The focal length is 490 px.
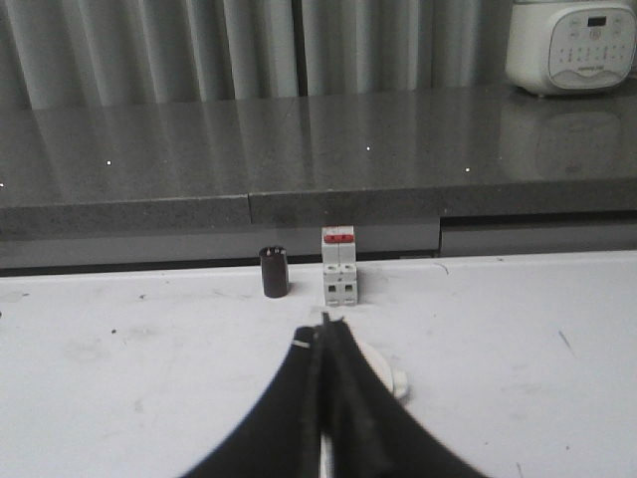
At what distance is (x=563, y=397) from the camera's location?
39.1cm

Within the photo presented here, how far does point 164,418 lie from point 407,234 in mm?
345

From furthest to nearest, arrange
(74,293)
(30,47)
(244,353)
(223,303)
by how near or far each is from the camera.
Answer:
1. (30,47)
2. (74,293)
3. (223,303)
4. (244,353)

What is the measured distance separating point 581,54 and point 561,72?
0.132ft

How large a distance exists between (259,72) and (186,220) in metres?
0.676

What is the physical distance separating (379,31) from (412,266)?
0.722m

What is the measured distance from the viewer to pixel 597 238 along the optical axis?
1.956ft

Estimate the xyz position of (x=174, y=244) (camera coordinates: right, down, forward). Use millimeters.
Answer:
(-177, 21, 616)

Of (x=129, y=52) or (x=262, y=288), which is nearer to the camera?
(x=262, y=288)

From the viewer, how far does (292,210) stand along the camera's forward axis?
589mm

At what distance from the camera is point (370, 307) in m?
0.520

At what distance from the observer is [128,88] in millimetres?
1198

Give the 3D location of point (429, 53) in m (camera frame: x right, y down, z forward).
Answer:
(0.263, -0.402, 1.138)

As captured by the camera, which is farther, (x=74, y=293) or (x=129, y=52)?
(x=129, y=52)

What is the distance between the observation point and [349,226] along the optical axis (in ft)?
1.778

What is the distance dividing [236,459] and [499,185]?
551mm

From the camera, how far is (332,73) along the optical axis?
116.0cm

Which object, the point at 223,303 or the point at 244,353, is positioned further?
the point at 223,303

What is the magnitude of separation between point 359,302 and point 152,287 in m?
0.248

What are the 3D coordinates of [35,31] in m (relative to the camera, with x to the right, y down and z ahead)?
(-0.642, -0.450, 1.133)

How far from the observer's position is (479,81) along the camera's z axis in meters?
1.150

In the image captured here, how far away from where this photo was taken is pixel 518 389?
40.2 centimetres

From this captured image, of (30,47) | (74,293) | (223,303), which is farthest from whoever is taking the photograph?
(30,47)
